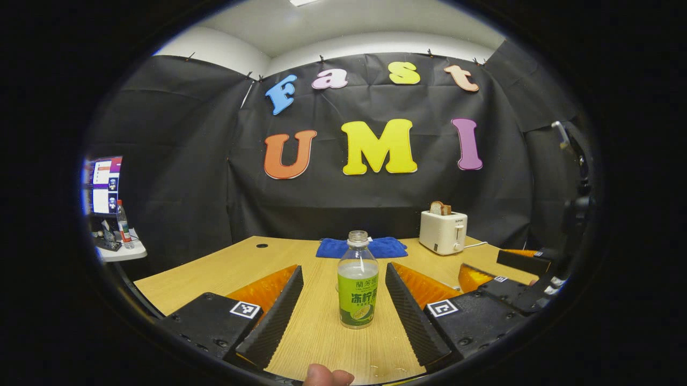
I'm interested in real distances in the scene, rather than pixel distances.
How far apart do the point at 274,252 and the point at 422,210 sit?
0.651 metres

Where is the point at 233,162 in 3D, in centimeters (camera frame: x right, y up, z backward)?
(-63.4, 21.3, -81.3)

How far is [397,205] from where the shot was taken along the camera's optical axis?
0.713 meters

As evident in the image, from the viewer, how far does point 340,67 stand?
2.540 feet

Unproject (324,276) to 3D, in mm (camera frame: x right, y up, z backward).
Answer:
(-52, -254, -417)

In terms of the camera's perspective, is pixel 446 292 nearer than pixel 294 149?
Yes

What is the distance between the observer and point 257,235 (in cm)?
79.3

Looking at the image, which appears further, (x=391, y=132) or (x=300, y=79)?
(x=300, y=79)

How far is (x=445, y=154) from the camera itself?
0.662m

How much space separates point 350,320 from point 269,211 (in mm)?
710

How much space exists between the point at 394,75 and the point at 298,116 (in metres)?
0.613

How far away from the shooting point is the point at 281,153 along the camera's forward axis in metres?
0.790

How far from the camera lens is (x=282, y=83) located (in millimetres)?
847

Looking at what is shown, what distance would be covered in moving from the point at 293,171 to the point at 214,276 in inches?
23.93

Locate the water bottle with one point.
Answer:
[357,280]

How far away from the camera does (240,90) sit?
0.818 meters

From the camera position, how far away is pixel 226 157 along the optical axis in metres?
0.788
